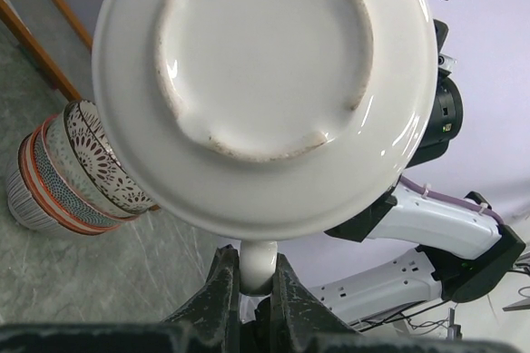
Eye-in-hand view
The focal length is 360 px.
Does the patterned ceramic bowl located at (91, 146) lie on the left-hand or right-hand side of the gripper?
Left

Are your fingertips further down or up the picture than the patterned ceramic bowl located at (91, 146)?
Down

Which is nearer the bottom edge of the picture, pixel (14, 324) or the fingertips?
Pixel (14, 324)

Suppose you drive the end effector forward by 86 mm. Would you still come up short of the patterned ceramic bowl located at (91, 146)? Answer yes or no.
Yes

